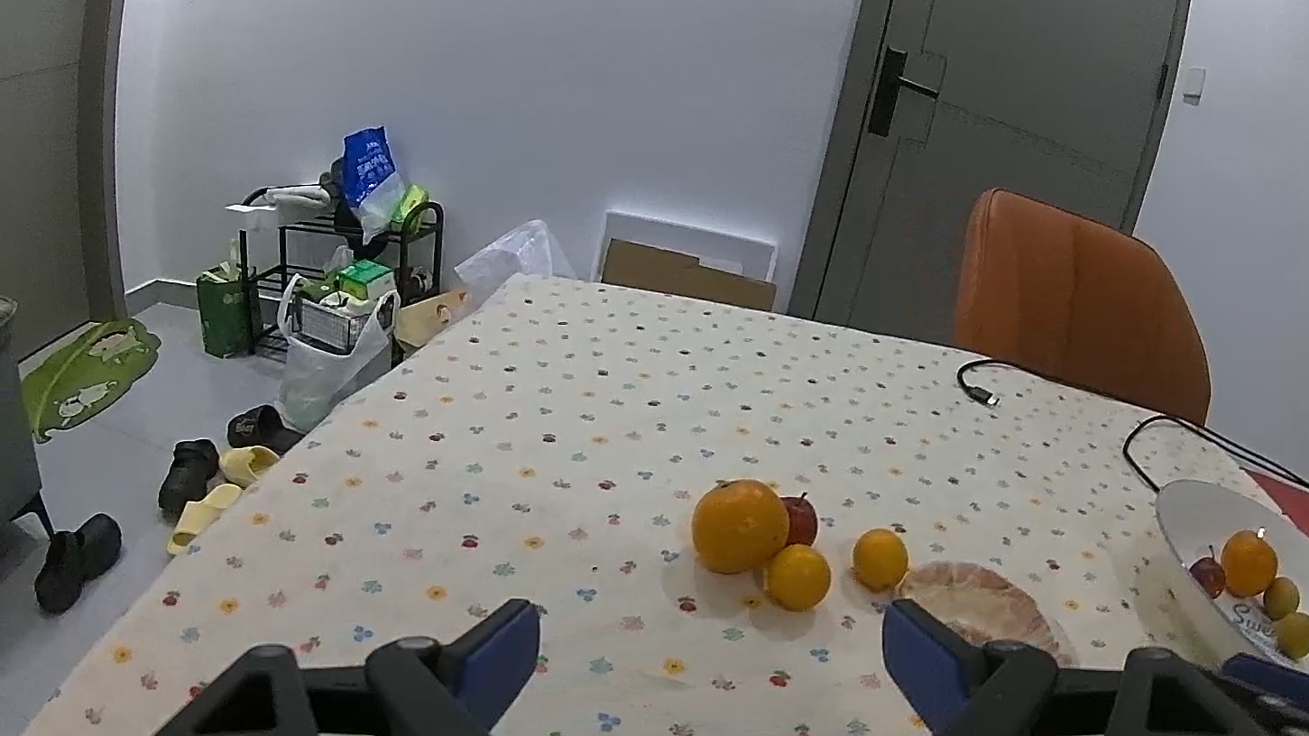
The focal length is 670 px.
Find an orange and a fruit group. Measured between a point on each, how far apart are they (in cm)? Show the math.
Orange: at (739, 522), depth ~ 25.6 cm
Fruit group: at (880, 555), depth ~ 27.4 cm
Difference across the image ~ 6.2 cm
Depth difference = 27.4 - 25.6 = 1.8 cm
Total distance = sqrt(difference across the image**2 + depth difference**2) = sqrt(6.2**2 + 1.8**2) = 6.5 cm
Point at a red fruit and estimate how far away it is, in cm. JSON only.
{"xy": [799, 510], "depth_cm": 28.6}
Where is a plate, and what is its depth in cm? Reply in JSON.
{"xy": [1200, 514], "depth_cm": 34.5}
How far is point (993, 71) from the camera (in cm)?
140.5
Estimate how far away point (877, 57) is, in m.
1.43
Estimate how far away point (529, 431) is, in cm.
33.3
